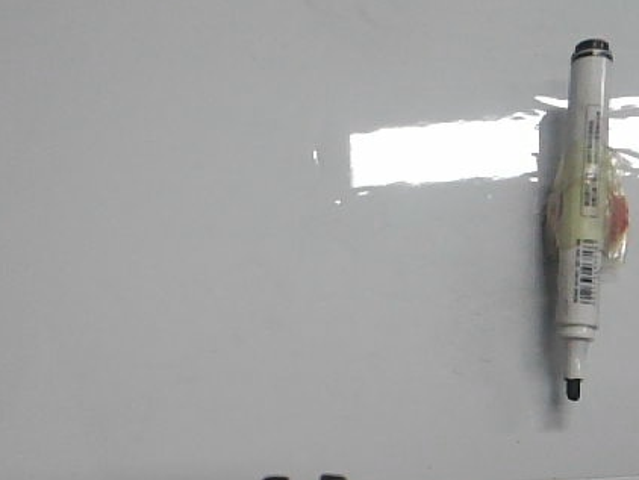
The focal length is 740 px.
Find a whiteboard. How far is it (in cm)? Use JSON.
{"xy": [161, 243], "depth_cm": 30.0}
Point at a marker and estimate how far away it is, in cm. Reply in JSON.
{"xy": [582, 226], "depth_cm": 27.0}
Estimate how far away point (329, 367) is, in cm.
28.5
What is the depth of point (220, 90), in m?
0.318
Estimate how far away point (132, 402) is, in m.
0.283
